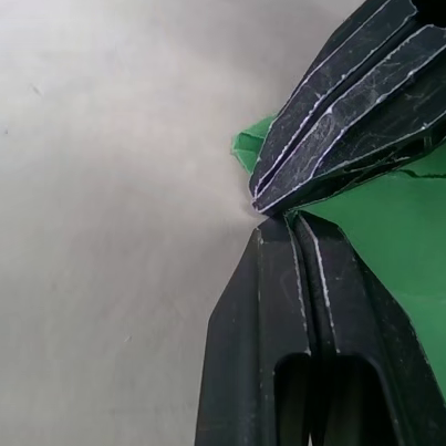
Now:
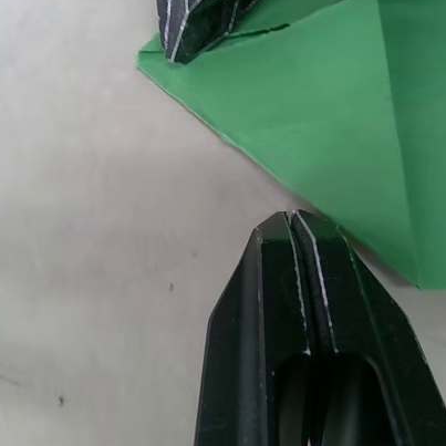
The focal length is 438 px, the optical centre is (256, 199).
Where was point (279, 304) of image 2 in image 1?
on the gripper
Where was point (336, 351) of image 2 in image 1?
on the gripper
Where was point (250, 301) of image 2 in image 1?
on the gripper
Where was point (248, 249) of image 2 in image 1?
on the gripper
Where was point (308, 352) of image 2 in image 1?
on the gripper
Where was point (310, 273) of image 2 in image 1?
on the gripper
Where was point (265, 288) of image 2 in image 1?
on the gripper
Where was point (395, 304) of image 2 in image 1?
on the gripper
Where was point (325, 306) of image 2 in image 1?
on the gripper
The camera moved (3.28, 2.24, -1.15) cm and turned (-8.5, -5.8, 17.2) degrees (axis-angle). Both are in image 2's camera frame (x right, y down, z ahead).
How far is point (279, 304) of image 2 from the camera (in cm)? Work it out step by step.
In image 1: it moves with the camera, so can't triangulate
Depth ≈ 6.5 cm
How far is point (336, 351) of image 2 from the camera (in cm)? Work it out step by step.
In image 1: it moves with the camera, so can't triangulate
Depth ≈ 5.8 cm
